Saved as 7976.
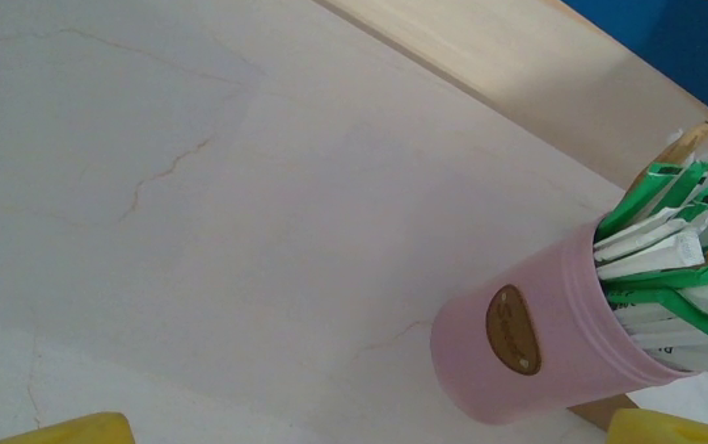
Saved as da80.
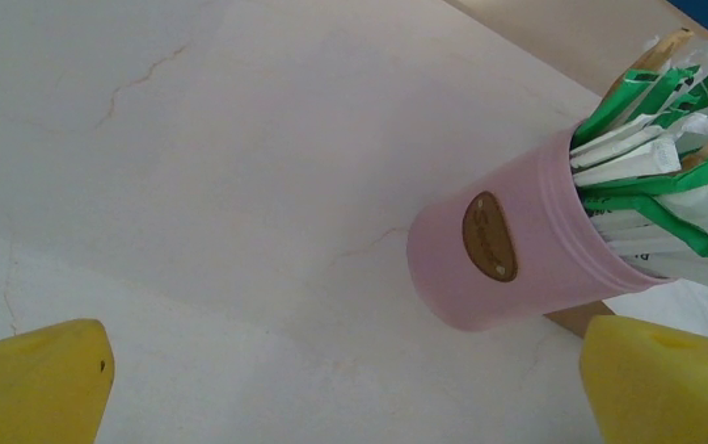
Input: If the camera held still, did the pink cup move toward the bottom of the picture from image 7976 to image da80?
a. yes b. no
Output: b
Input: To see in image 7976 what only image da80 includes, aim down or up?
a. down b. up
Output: a
